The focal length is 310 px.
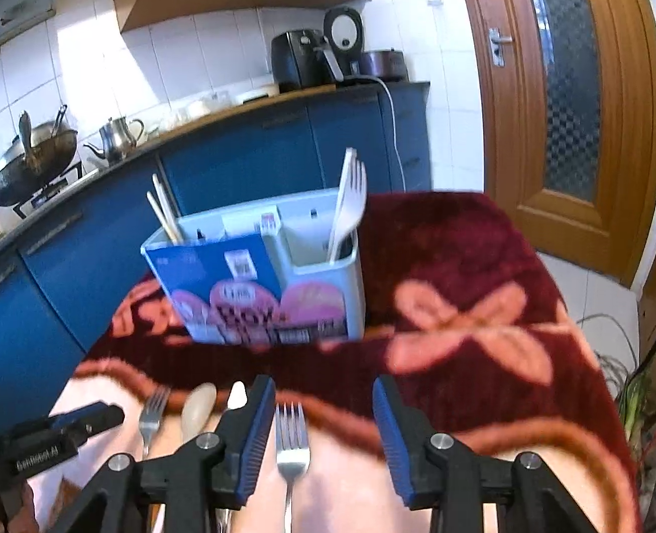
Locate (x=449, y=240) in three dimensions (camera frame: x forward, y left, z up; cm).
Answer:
(36.5, -15.1, 3.5)

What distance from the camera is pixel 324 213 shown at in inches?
10.45

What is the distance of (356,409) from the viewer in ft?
0.657

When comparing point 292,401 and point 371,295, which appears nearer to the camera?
point 292,401

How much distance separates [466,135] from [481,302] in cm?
129.3

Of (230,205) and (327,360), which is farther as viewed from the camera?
(230,205)

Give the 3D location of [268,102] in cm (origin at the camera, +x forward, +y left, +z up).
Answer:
(73.2, 15.3, 44.5)

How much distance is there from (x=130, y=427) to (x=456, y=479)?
0.277 meters

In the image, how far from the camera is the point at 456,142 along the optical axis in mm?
1321

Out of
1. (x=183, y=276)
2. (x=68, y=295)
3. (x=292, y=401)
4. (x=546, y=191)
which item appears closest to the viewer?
(x=292, y=401)

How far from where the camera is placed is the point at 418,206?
1.515 ft

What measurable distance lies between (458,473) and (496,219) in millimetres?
402

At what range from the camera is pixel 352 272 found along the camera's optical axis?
0.773ft

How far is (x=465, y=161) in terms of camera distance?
134.2cm

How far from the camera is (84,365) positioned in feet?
0.960

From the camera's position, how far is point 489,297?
0.279 m

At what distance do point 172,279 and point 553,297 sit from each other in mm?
375

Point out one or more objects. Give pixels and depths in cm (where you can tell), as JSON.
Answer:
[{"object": "white plastic fork", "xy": [347, 208], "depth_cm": 22.8}, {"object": "wooden door", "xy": [568, 107]}, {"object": "kettle", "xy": [118, 137], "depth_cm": 78.9}]
